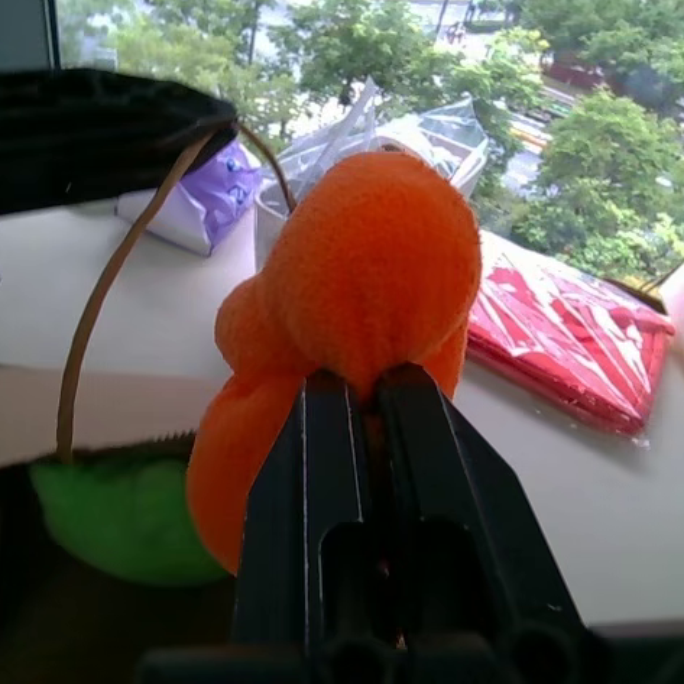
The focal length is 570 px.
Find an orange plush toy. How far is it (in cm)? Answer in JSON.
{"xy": [368, 282], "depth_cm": 8.9}
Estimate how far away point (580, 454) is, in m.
0.422
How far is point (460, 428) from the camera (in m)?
0.075
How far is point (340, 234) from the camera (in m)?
0.091
